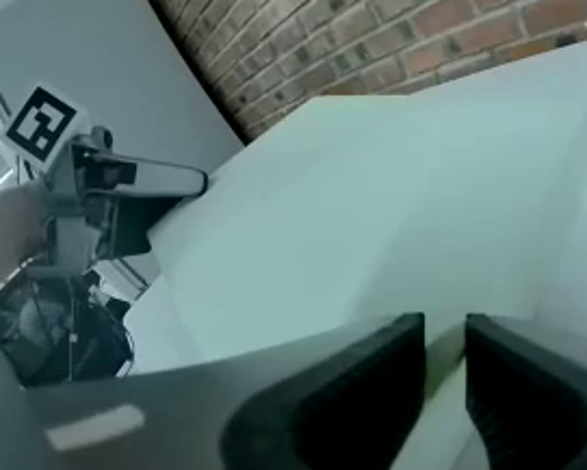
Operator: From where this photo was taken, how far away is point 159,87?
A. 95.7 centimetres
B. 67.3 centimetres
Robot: A
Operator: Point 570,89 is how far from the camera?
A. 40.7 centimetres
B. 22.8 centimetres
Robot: B
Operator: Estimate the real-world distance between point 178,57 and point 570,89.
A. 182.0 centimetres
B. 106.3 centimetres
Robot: B
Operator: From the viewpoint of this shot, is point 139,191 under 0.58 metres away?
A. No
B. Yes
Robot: B
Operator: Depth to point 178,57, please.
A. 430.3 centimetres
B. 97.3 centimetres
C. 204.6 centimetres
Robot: B
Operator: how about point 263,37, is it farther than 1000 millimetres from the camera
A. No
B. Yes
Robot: A
